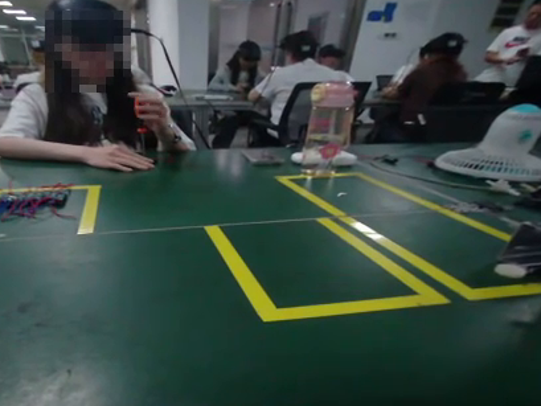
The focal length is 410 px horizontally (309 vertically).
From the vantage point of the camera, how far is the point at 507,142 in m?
0.97

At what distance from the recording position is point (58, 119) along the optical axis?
111.0cm

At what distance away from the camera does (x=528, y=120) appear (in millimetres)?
947

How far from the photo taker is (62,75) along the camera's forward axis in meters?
1.11

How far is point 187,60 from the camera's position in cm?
528.8

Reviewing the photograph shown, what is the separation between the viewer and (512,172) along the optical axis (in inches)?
37.22

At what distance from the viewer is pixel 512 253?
512 mm

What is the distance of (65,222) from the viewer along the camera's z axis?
0.58 meters
